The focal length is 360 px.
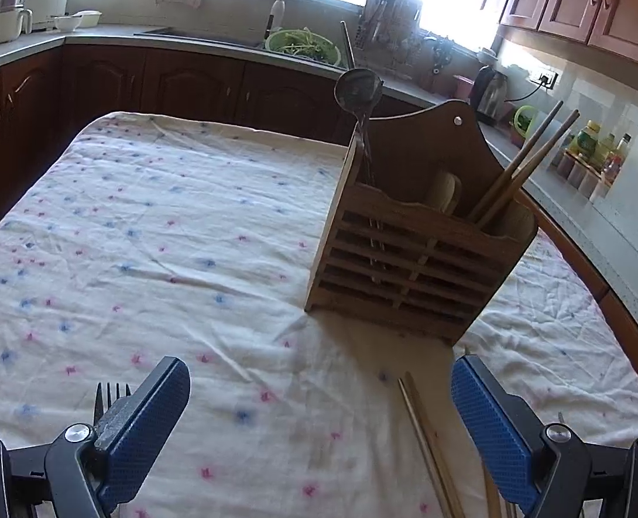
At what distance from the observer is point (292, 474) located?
0.18m

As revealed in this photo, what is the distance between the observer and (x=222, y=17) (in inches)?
53.29

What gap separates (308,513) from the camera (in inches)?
6.51

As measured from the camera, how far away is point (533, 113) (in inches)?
36.64

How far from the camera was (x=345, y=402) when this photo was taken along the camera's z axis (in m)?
0.23

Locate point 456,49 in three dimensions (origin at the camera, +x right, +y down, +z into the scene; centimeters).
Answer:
(68.2, -103.9, 148.3)

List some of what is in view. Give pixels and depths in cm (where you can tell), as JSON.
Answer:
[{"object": "cloth-covered table", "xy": [147, 250], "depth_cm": 28.8}, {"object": "metal ladle", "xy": [357, 89], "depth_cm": 22.9}, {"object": "fork", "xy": [109, 397]}, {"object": "grey counter", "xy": [0, 51]}, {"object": "wooden utensil holder", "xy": [410, 250], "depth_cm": 25.1}, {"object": "kettle", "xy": [489, 86], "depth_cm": 118.9}]

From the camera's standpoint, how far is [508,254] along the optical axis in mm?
244

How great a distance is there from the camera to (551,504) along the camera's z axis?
4.5 centimetres

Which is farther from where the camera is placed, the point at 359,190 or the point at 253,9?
the point at 253,9

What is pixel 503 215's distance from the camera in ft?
0.89

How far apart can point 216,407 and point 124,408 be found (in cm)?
13.9

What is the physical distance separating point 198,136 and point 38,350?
37.9 cm

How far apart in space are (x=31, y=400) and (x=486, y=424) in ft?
0.77

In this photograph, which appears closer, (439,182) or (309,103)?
(439,182)

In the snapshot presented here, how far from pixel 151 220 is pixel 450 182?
26.6 cm

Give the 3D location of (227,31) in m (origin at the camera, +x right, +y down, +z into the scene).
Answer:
(-0.418, -1.050, 1.396)

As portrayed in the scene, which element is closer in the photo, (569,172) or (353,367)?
(353,367)
